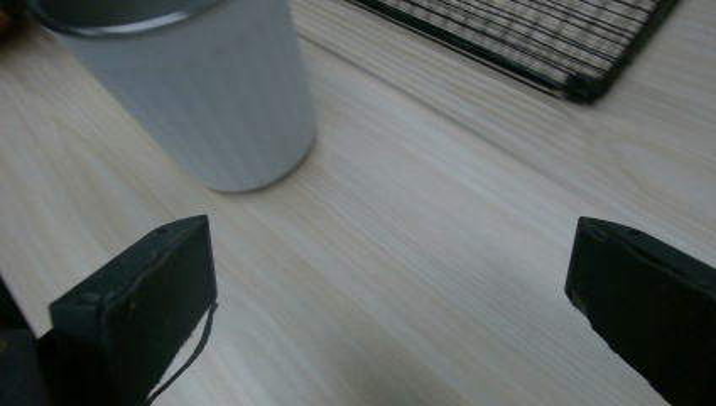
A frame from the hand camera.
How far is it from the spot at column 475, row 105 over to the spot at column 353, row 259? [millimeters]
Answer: 116 mm
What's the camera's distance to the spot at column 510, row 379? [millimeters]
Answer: 145 mm
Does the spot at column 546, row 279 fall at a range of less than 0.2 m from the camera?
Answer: yes
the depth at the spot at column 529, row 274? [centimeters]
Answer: 16.4 cm
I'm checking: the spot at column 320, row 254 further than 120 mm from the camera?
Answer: yes
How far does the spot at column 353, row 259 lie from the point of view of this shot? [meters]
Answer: 0.175 m
